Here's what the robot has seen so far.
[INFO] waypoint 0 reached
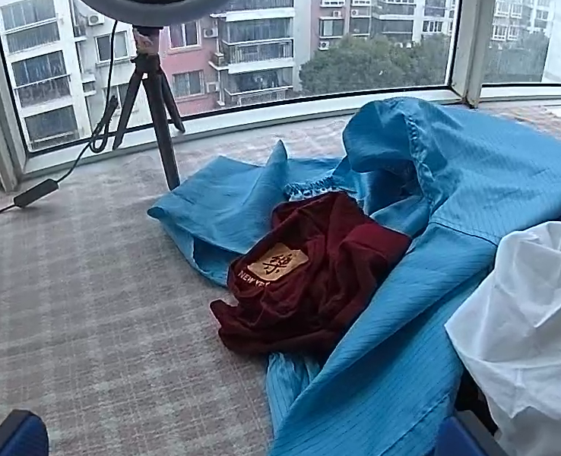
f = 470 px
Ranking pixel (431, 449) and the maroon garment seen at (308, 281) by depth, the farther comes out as the maroon garment seen at (308, 281).
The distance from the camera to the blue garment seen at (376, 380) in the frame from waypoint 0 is 32.5 cm.
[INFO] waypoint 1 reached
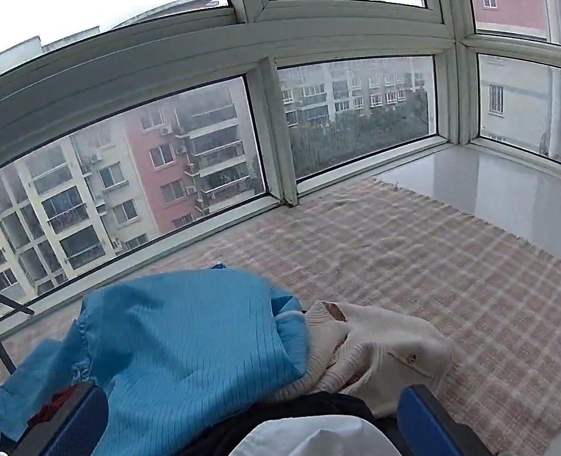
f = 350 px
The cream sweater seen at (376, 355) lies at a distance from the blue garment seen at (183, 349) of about 16.8 cm.
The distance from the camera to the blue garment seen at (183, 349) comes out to 26.7 cm.
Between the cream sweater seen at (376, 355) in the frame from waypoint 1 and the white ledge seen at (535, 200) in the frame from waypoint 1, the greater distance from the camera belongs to the white ledge.
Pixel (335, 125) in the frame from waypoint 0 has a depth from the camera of 80.1 cm.
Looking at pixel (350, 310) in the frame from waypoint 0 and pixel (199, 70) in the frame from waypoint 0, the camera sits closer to pixel (350, 310) in the frame from waypoint 0.
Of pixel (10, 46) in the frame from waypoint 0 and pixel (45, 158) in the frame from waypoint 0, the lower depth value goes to pixel (10, 46) in the frame from waypoint 0.
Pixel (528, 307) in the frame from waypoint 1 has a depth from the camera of 42.1 cm.
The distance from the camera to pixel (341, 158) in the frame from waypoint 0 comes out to 69.3 cm.
